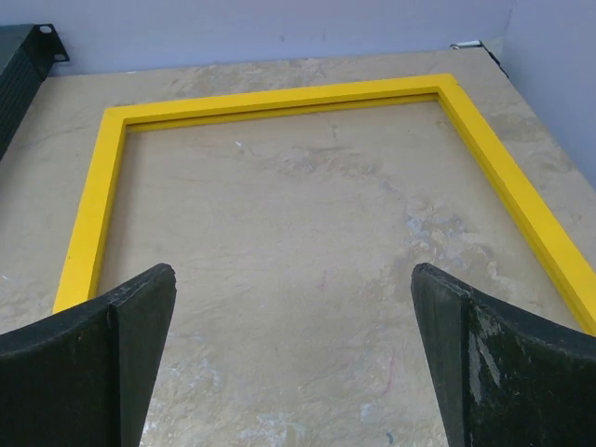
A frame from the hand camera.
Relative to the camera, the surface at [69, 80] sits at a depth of 44.2 centimetres.
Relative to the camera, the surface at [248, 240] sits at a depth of 29.6 centimetres.
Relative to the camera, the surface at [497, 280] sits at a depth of 27.1 centimetres.
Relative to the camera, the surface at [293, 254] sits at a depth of 28.8 centimetres.
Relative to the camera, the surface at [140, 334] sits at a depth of 11.5 centimetres.
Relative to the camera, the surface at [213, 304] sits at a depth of 26.3 centimetres.
